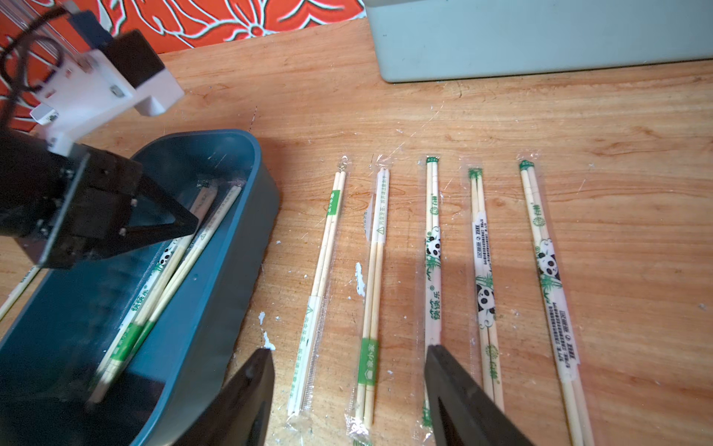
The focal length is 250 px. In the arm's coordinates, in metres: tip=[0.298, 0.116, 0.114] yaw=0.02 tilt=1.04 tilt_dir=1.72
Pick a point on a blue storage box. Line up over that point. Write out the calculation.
Blue storage box: pixel (60, 335)
Where the gripper would land: (381, 371)
Offset right in the picture ≈ -0.266 m
Offset up in the picture ≈ 0.023 m
Picture right, in the arm's axes = (cos(yaw), sin(yaw)) = (cos(0.02), sin(0.02)) = (1.000, 0.020)
Picture up, in the arm's axes = (-sin(yaw), cos(yaw)) = (-0.020, 1.000)
Move = offset right × picture right + offset up × picture up = -0.266 × (1.000, 0.020) + 0.023 × (-0.020, 1.000) = (-0.266, 0.018) m
Target = tip + move = (0.298, 0.116) + (-0.266, 0.018) = (0.032, 0.134) m
Distance to move = √((-0.266)² + 0.018²) = 0.267 m
Lined up to begin with (within 0.02 m)? 0.267 ≥ 0.02, so no
